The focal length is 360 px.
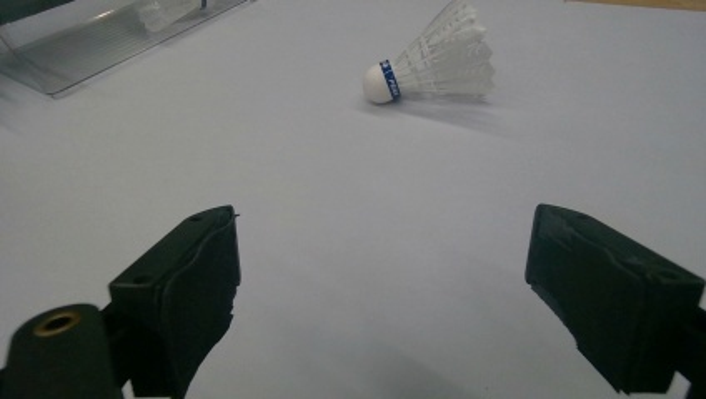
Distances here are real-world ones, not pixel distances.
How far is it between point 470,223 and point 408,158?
0.056 m

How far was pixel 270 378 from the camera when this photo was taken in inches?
5.22

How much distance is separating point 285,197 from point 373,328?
88mm

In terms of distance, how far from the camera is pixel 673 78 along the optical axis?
244 mm

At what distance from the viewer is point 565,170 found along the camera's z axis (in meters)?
0.193

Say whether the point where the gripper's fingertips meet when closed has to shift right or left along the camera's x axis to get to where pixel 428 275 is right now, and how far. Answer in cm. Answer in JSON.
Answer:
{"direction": "right", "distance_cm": 2.4}

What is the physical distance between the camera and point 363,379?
0.129 m

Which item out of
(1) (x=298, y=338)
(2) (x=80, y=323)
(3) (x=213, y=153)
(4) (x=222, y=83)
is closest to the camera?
(2) (x=80, y=323)

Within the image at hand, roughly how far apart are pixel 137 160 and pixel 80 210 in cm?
4.5

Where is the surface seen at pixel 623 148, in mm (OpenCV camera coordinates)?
(152, -28, 201)

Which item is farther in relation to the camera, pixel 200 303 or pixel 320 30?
pixel 320 30

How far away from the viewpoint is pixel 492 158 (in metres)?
0.205

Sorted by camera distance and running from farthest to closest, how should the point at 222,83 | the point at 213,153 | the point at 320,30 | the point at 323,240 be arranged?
the point at 320,30 > the point at 222,83 > the point at 213,153 > the point at 323,240

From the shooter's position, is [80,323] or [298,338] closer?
[80,323]

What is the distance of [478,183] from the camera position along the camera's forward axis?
192 millimetres

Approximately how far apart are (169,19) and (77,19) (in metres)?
0.153

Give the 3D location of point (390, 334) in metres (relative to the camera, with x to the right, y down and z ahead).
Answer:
(0.015, 0.053, 0.140)

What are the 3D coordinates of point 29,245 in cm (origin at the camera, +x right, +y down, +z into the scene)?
(-17.0, 2.4, 18.9)

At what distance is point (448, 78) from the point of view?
8.90 inches

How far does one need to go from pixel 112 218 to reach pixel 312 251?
11.7 cm

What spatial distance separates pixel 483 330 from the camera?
0.454 ft

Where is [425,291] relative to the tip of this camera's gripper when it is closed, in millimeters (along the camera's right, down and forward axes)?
(22, 32, 39)

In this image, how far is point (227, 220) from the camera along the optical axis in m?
0.086

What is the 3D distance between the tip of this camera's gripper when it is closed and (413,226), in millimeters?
67

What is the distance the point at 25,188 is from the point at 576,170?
12.75 inches

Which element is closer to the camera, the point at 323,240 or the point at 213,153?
the point at 323,240

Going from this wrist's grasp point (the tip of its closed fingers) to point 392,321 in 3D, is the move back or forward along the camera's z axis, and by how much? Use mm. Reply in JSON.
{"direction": "forward", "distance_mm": 31}
